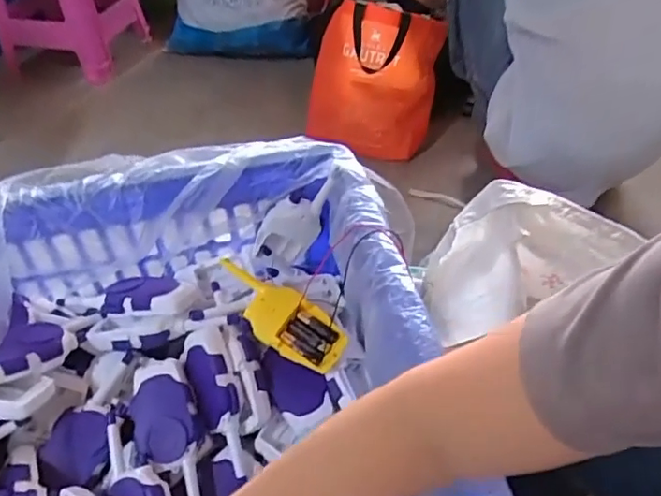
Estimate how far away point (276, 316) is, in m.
0.605
